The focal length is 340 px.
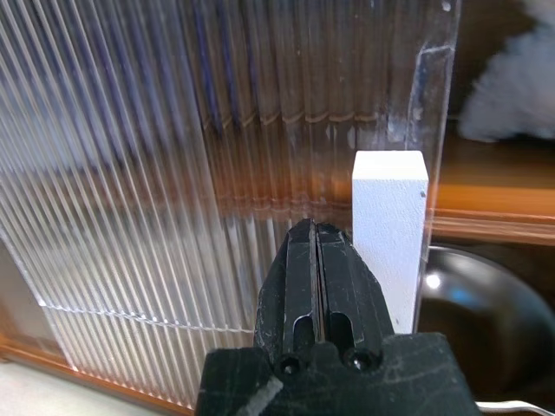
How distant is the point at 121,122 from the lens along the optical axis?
15.4 centimetres

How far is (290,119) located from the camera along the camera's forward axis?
125 mm

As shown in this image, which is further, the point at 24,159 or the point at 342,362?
the point at 24,159

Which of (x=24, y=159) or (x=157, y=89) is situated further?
(x=24, y=159)

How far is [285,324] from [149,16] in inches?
4.95

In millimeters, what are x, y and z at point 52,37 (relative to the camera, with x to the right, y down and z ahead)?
(-96, -74, 147)

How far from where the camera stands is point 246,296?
0.181 meters

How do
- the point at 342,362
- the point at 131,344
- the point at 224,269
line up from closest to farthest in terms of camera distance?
1. the point at 342,362
2. the point at 224,269
3. the point at 131,344

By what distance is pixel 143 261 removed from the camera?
7.75 inches

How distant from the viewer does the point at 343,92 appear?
11.4 centimetres

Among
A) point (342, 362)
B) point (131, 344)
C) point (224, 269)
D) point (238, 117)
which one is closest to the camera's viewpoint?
point (342, 362)

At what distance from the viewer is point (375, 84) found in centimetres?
10.9

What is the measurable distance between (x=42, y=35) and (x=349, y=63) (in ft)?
0.445

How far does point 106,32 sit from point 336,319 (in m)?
0.141

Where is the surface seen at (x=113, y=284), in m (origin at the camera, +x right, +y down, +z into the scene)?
(-0.103, 0.050, 0.217)

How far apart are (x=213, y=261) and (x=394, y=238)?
0.105 metres

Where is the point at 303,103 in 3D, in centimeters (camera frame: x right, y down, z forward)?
(1.0, -3.6, 12.1)

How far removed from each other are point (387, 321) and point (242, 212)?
0.093 meters

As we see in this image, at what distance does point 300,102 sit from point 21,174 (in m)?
0.177

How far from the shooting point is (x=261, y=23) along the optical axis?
115mm

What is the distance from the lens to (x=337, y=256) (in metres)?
0.092

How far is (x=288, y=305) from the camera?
0.075 m

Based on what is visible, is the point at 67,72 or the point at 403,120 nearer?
the point at 403,120
